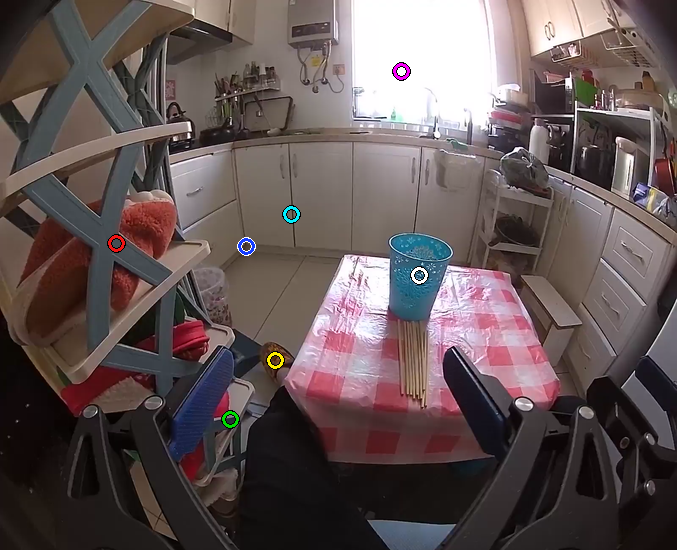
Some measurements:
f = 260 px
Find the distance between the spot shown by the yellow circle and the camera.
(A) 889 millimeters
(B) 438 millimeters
(A)
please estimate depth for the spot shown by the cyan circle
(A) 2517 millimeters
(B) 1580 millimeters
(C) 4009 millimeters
(B)
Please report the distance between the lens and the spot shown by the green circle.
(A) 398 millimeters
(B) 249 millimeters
(A)
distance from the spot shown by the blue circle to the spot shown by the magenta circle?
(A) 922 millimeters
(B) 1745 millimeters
(B)
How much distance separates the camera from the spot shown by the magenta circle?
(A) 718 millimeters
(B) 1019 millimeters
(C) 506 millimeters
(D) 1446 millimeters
(D)
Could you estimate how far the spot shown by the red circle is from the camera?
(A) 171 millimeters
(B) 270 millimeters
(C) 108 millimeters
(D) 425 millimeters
(A)
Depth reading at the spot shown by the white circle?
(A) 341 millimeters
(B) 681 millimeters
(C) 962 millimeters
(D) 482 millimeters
(D)
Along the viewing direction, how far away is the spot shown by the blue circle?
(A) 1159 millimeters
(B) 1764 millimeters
(B)
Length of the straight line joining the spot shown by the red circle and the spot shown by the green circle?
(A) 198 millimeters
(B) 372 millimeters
(B)
